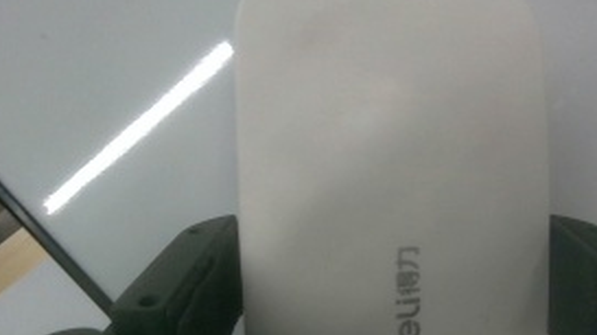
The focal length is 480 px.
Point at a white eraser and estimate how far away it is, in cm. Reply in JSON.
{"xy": [392, 112], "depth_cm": 8.4}
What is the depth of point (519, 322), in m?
0.086
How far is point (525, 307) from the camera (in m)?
0.087
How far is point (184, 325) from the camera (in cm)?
6.9
